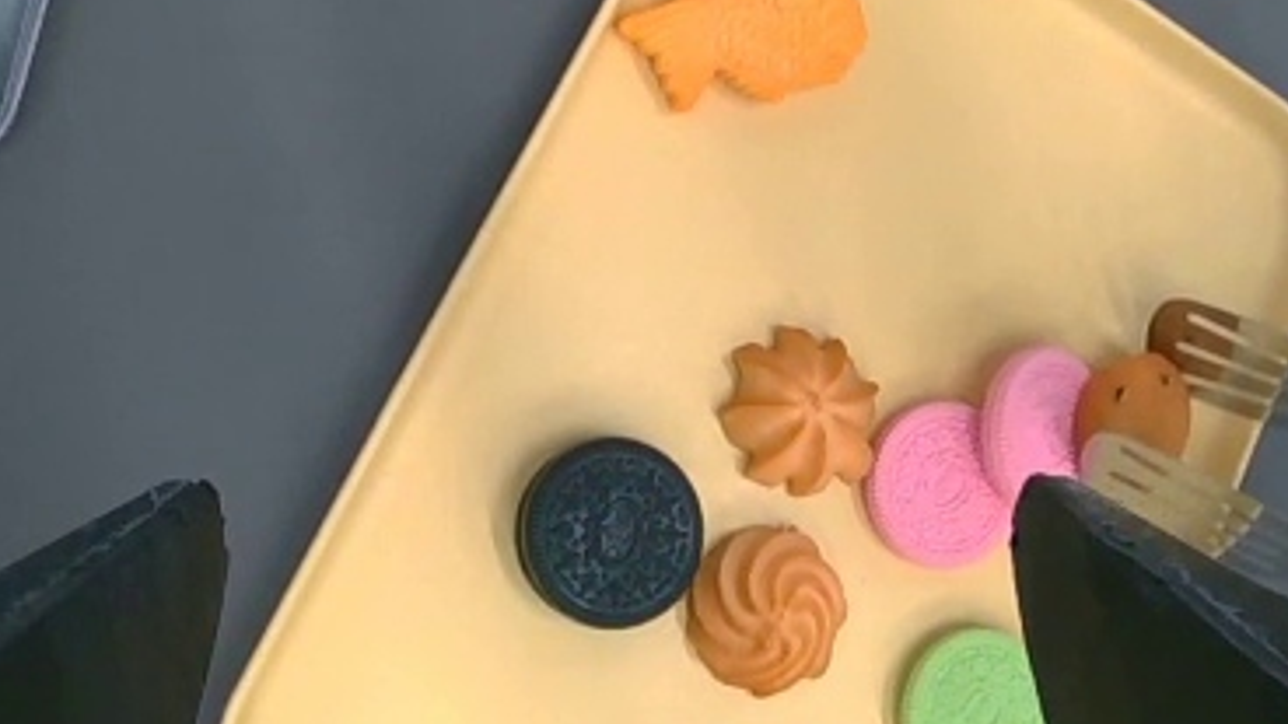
### From the camera's view, does the pink cookie @ (932, 508) sit to the right or to the left of the black cookie @ (607, 512)?
Right

### For grasp planning: is the width of the black cookie @ (607, 512) more than 100 millimeters?
No

